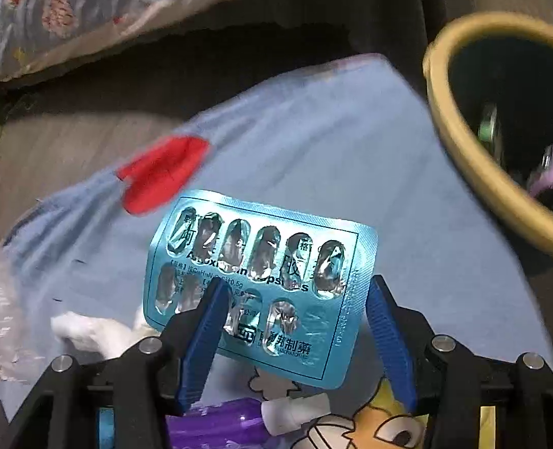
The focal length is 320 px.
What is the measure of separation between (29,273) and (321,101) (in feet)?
1.13

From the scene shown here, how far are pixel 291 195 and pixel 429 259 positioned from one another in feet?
0.34

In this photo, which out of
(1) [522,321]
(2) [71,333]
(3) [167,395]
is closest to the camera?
(3) [167,395]

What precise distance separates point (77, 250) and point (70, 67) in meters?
0.83

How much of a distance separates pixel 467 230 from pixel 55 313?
0.36m

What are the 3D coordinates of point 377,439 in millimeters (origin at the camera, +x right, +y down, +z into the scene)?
(59, 132, 151)

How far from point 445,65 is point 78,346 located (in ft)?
1.24

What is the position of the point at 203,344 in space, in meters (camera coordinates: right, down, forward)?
(-0.022, 0.036, 0.088)

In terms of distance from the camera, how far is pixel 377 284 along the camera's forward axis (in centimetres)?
10.9

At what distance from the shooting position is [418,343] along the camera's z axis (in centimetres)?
7.7

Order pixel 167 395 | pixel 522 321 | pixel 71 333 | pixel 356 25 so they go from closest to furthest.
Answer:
pixel 167 395 < pixel 522 321 < pixel 71 333 < pixel 356 25

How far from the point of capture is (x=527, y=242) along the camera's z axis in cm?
15.7

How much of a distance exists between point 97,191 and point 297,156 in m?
0.19

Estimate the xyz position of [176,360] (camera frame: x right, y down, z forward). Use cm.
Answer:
(-2.7, 3.6, 7.5)

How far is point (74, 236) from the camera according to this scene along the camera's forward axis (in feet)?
0.86

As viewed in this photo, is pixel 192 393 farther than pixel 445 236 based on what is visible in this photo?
No

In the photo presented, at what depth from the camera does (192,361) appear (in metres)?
0.08

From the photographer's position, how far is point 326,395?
0.528 feet

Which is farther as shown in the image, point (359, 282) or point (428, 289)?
point (428, 289)

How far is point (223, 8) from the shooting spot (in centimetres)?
43.9

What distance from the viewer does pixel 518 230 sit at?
0.15m

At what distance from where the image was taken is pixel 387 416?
0.16m

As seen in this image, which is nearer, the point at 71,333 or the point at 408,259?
the point at 408,259
